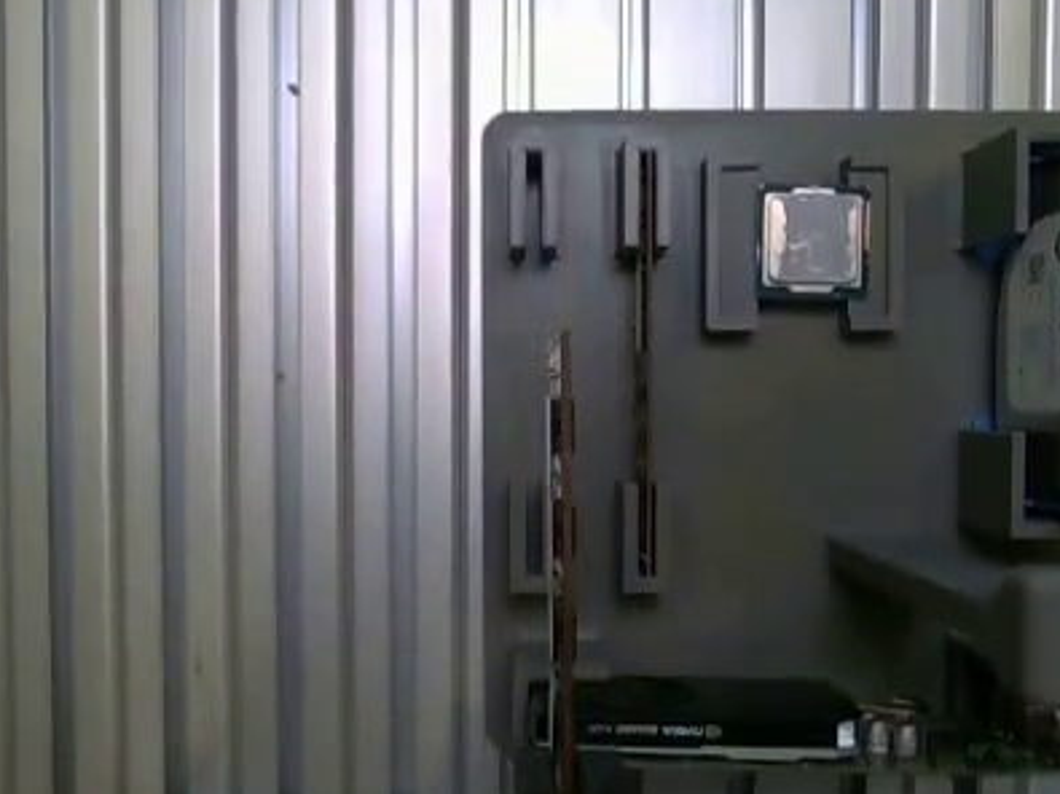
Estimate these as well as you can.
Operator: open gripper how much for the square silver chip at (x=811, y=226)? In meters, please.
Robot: Approximately 0.035 meters
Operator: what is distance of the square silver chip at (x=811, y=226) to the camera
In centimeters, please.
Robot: Approximately 34.1 centimeters
